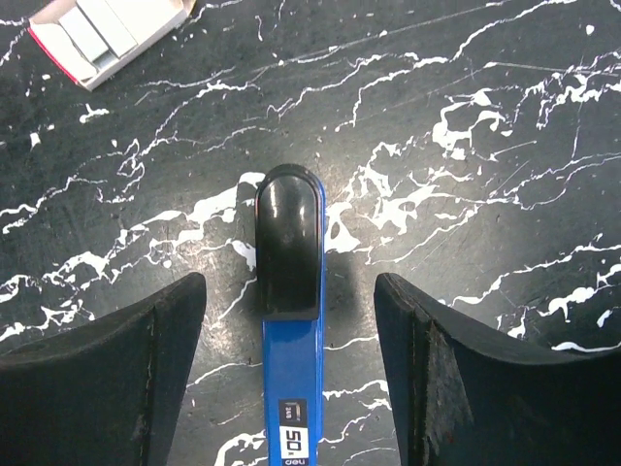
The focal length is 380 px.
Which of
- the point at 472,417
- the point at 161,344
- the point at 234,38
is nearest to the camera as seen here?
the point at 472,417

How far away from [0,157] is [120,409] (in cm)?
19.6

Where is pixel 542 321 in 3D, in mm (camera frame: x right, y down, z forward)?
(135, 50, 220)

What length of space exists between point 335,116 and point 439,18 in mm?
80

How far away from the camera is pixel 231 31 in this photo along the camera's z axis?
208 mm

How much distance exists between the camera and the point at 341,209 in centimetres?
21.3

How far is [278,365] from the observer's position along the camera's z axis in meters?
0.172

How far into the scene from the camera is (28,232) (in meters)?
0.208

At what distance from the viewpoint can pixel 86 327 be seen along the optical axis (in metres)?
0.088

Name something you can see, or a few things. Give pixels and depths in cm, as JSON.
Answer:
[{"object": "blue stapler", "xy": [289, 320], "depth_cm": 16.3}]

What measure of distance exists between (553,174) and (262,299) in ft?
0.593

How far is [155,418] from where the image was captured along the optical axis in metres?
0.100

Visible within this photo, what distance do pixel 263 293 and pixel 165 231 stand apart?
0.084 meters

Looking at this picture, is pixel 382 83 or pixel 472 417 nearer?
pixel 472 417

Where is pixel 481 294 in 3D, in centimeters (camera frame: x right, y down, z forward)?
(9.8, 3.3, 21.8)

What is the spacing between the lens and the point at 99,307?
210mm

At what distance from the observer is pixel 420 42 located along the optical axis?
0.694 feet
